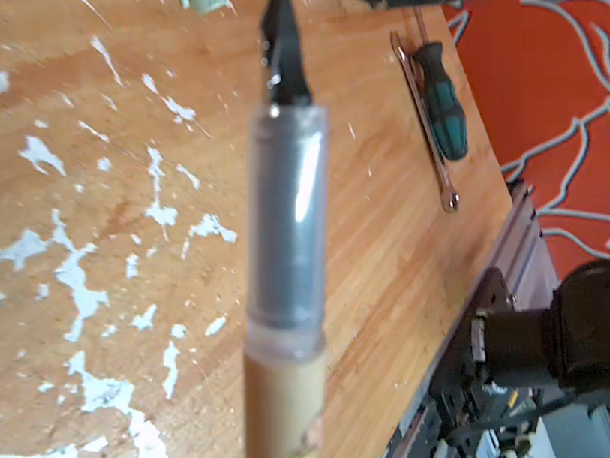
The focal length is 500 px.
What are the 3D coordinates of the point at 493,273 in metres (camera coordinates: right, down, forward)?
(0.193, 0.042, 0.541)

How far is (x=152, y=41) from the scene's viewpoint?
0.835 ft

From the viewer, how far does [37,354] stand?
0.183 metres

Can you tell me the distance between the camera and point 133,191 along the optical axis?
0.754ft

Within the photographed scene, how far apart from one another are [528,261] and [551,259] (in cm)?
10.2

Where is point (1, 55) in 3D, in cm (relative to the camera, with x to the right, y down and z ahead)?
(-12.2, -6.5, 19.3)

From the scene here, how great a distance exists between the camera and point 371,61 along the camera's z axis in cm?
43.7

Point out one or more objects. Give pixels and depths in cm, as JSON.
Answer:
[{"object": "tan pen", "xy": [286, 272], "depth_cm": 6.2}, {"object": "screwdriver", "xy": [440, 100], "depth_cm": 48.4}]

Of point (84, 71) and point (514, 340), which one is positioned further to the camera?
point (514, 340)

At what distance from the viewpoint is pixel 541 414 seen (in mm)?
442

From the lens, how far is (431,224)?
1.519ft

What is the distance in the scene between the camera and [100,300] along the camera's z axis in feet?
0.678

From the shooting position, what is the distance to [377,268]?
37.9 centimetres

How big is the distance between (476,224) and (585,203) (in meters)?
0.244

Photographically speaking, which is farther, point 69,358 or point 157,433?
point 157,433

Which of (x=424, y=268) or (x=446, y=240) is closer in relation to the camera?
(x=424, y=268)

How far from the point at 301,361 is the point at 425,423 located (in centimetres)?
36.0

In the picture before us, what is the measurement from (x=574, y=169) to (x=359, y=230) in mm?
450
